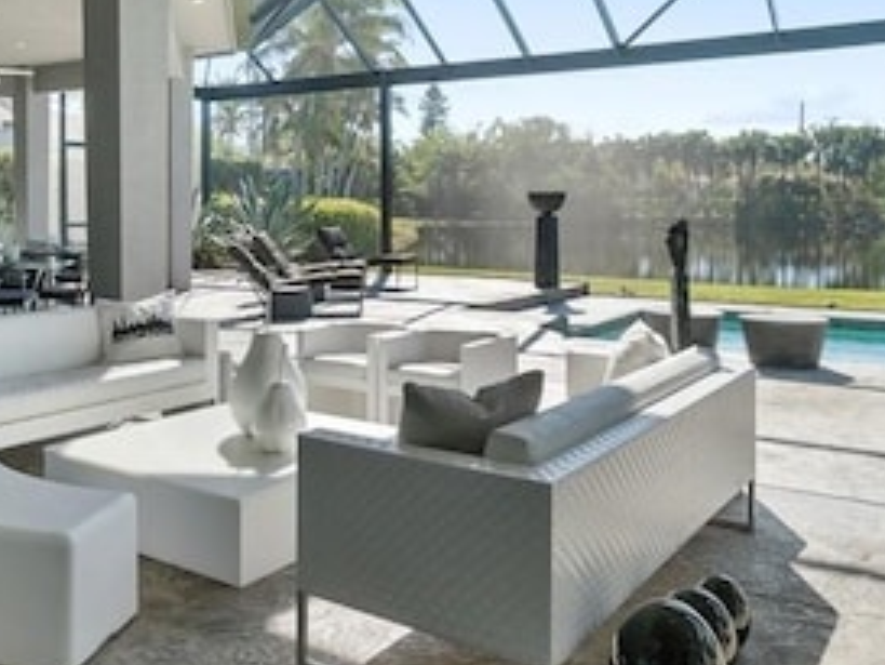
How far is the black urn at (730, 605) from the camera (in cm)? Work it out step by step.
Edge pixels: (708, 575), (744, 646)
Physical span ≈ 22.3 cm
Span in pixels = √((744 - 708)² + (646 - 575)²) = 80 px
Focal length ≈ 920 px
Distance = focal length · physical span / span in pixels = 920 · 22.3 / 80 = 256.4 cm
